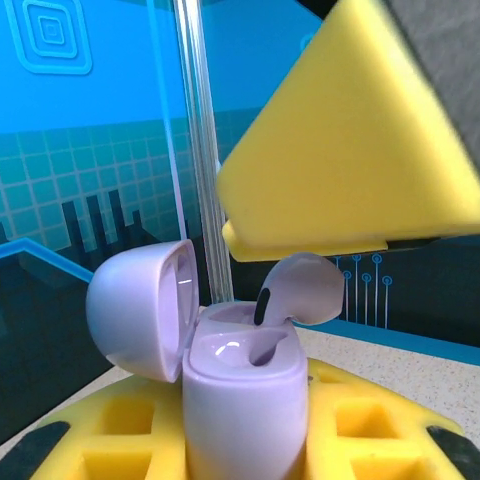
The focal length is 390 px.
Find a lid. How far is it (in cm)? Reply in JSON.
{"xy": [142, 302], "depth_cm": 5.6}
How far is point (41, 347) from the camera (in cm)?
56.5
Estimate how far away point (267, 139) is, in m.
0.06
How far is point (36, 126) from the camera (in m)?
0.54
